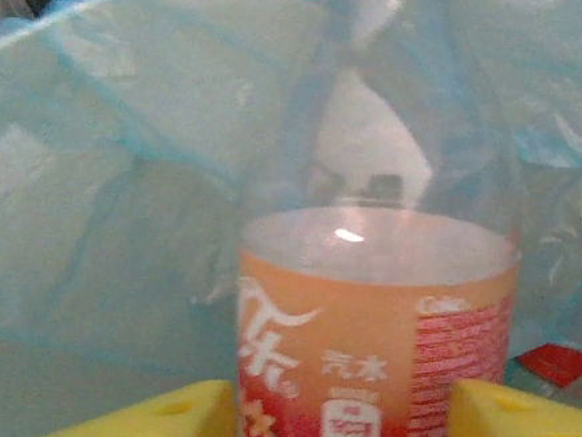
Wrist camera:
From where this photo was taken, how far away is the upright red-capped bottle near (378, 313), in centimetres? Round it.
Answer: ~9 centimetres
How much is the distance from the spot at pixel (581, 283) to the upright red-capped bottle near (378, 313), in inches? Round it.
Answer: ~4 inches
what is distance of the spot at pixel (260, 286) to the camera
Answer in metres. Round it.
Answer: ~0.10 metres
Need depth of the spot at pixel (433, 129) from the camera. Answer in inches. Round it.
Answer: ~4 inches
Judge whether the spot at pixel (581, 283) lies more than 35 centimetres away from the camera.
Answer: No
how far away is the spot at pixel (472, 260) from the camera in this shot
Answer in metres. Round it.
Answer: ~0.10 metres
